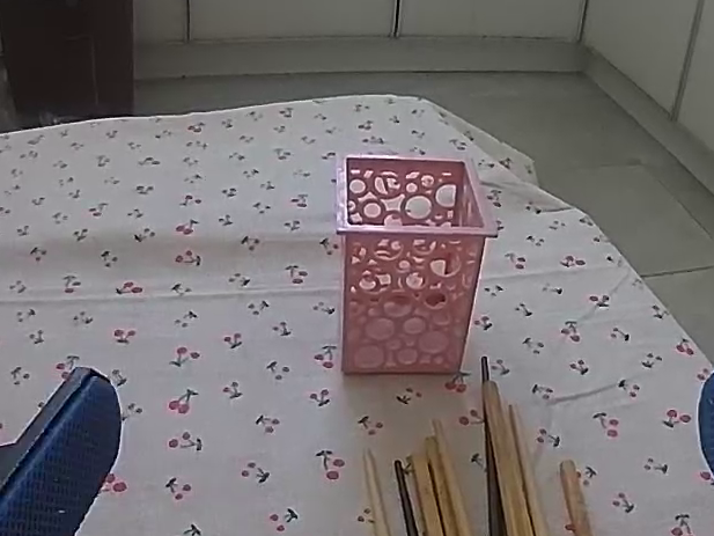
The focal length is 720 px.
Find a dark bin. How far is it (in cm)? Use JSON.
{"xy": [63, 24], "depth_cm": 93.6}
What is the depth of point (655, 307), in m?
0.453
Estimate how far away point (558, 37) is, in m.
1.465
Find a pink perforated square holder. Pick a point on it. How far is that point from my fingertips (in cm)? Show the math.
Where the fingertips would meet: at (412, 364), depth ≈ 13.1 cm
Pink perforated square holder: at (411, 263), depth ≈ 34.7 cm
Ahead = object depth - fingertip depth = 34.7 - 13.1 = 21.6 cm
Right of the fingertips ≈ -0.1 cm
Down from the fingertips ≈ 0.7 cm
Straight-line distance = √(ahead² + right² + down²) = √(21.6² + (-0.1)² + 0.7²) = 21.6 cm
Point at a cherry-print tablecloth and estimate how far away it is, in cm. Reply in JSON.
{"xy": [138, 347], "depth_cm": 38.2}
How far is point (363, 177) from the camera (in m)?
0.392
